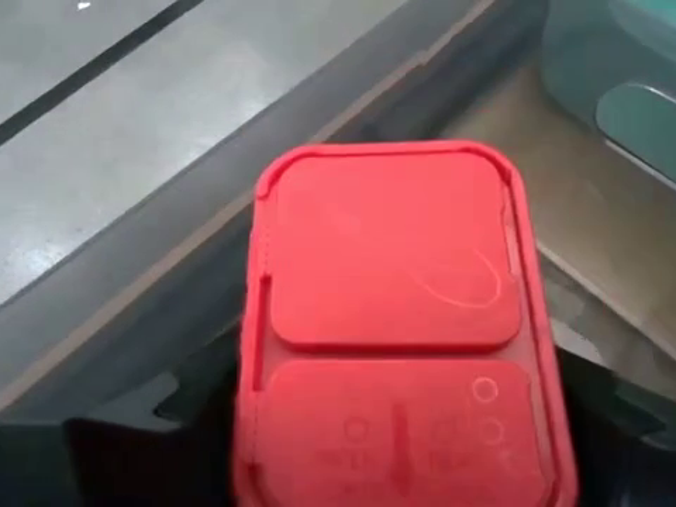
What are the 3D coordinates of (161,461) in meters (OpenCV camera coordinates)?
(-0.020, 0.024, 0.051)

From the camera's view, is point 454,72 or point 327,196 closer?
point 327,196

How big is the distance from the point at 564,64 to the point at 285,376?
16.7cm

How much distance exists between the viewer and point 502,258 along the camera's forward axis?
2.99 inches

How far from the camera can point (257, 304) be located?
0.075 metres

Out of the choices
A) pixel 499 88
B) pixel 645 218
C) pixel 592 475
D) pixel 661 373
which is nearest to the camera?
pixel 592 475

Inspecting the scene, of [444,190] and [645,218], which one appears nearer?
[444,190]

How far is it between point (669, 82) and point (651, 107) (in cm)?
1.3

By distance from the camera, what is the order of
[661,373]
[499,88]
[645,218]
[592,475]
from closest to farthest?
[592,475], [661,373], [645,218], [499,88]

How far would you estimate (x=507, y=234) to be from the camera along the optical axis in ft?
0.259

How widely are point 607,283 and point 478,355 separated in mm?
111

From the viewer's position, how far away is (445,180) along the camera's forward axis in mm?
82

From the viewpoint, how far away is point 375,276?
75 mm

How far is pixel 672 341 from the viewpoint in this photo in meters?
0.149

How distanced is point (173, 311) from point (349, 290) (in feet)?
0.296

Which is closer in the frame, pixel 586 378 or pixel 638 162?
pixel 586 378

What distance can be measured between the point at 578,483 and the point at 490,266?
3.3cm

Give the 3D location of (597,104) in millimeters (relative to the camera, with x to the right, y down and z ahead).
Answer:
(96, -55, 172)

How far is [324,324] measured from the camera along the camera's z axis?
72 millimetres

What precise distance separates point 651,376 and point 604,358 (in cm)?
1.4

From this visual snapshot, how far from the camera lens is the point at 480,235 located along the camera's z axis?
7.8cm

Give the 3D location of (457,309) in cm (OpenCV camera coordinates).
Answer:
(1.9, 0.9, 7.3)

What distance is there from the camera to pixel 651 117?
15.7cm
